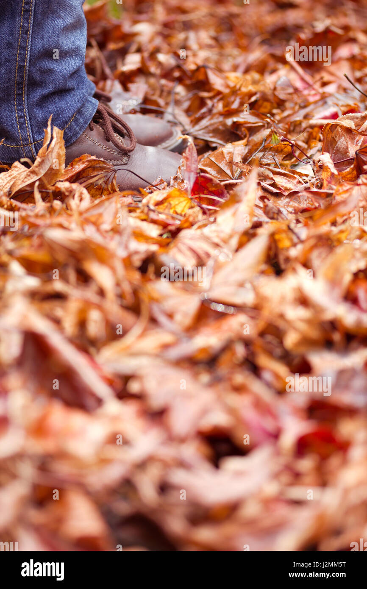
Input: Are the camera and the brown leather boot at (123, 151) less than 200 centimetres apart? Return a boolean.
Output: True
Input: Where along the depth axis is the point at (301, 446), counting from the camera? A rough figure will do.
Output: 56 centimetres.
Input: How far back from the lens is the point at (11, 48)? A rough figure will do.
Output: 78 centimetres.
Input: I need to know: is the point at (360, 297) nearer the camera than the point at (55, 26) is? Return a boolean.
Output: True
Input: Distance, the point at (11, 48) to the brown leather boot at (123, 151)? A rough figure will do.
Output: 19 centimetres.
